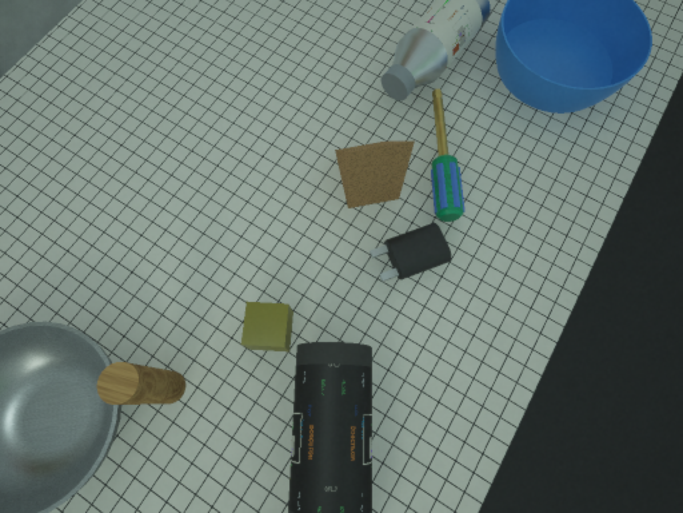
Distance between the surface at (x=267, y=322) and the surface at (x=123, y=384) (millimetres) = 104
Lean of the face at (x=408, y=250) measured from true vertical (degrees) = 90
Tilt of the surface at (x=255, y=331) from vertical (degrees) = 90
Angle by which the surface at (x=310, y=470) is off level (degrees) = 28
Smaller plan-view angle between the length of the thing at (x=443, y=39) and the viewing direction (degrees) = 39
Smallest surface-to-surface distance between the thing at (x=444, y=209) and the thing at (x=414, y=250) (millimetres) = 8
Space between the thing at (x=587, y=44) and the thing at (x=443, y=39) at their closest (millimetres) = 12
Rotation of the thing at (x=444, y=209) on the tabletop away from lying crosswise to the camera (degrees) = 89
